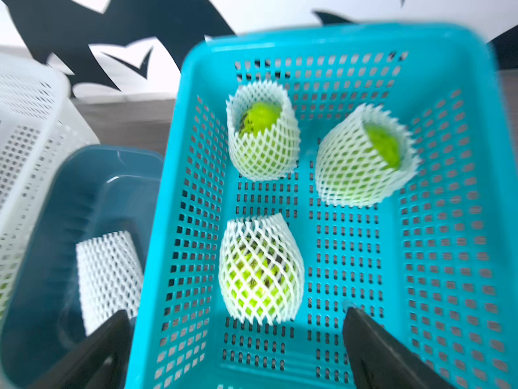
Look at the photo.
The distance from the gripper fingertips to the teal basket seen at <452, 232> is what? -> Roughly 196 millimeters.
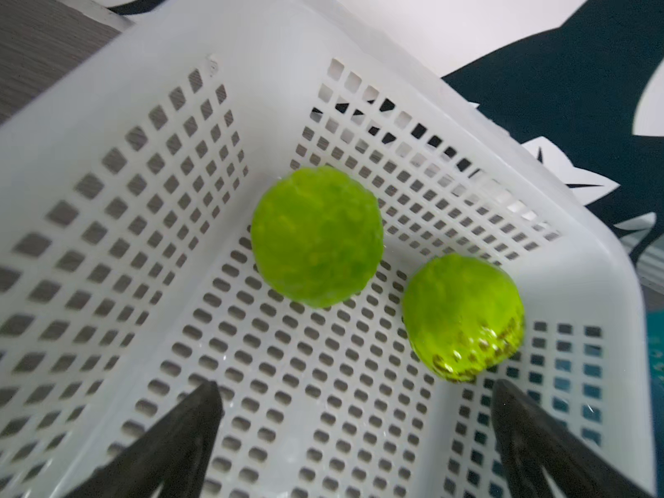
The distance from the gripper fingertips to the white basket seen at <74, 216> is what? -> Roughly 106 millimeters.
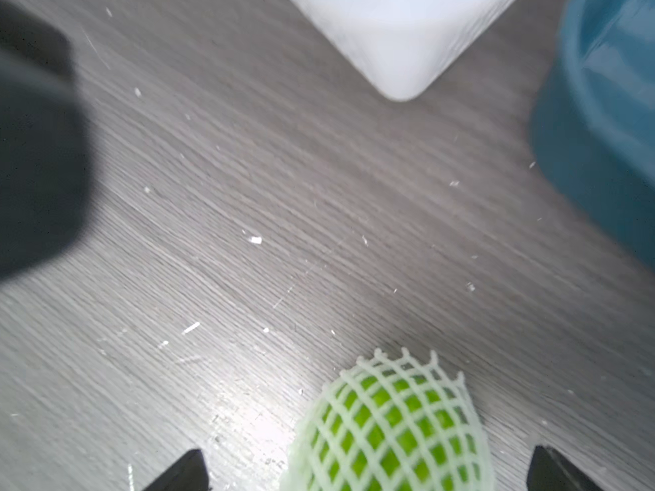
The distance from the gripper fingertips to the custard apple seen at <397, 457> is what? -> Roughly 26 millimeters.
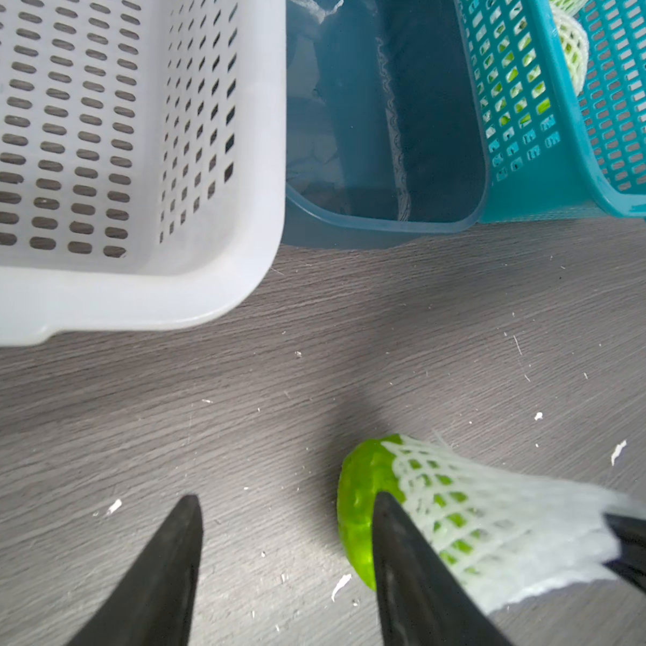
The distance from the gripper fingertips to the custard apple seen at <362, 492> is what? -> Roughly 99 millimeters.
